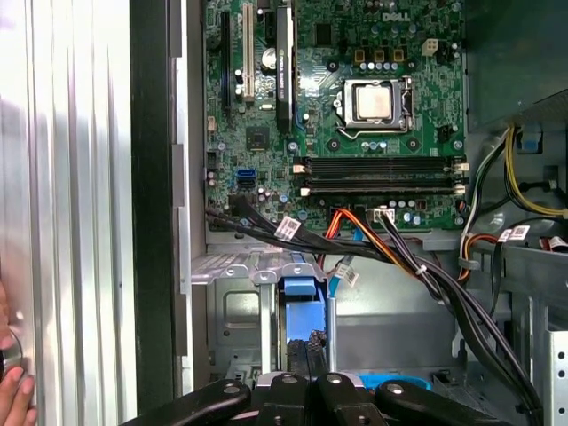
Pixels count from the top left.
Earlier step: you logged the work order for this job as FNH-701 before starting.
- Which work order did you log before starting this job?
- I logged work order FNH-701.
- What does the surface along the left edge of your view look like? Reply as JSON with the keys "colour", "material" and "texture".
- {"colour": "silver", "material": "metal", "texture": "ridged"}
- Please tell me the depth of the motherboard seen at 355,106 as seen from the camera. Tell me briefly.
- The motherboard seen at 355,106 has a depth from the camera of 0.326m.
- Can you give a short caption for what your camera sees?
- An open Dell desktop computer seen from above, with its motherboard and bundled cables exposed.
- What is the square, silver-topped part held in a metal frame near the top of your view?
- It is a processor seated in its socket.
